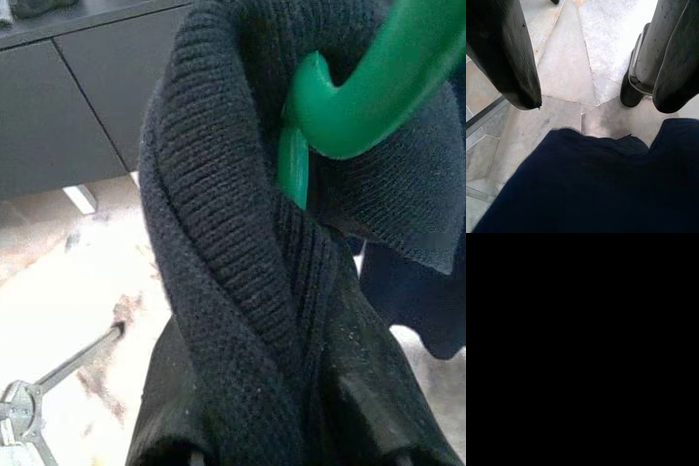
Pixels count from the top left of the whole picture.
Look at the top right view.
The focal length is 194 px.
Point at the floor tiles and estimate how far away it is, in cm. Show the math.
Pixel: (570, 62)
Opposite edges: (540, 61), (587, 51)
Apparent size = sqrt((587 - 540)^2 + (61 - 51)^2) = 48 px
Physical size: about 15.1 cm
Depth = focal length * physical size / apparent size = 194 * 15.1 / 48 = 61.0 cm
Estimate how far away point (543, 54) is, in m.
0.61
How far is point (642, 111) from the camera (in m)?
0.59
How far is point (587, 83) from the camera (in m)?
0.60
